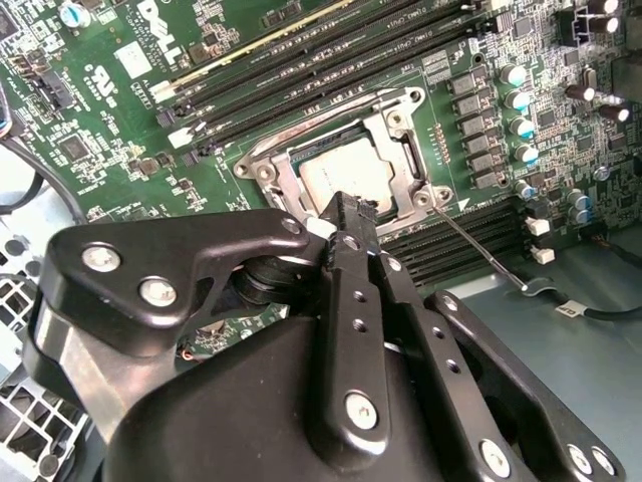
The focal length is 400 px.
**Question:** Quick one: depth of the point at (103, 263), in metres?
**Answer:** 0.072 m.

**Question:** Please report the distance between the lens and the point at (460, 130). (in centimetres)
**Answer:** 19.8 cm.

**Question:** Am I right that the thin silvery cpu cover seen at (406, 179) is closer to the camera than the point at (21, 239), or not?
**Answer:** Yes.

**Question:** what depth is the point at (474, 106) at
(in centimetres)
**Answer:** 18.7 cm.

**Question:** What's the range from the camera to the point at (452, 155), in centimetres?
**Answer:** 20.6 cm.

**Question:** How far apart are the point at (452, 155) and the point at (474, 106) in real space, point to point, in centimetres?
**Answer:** 2.7 cm.

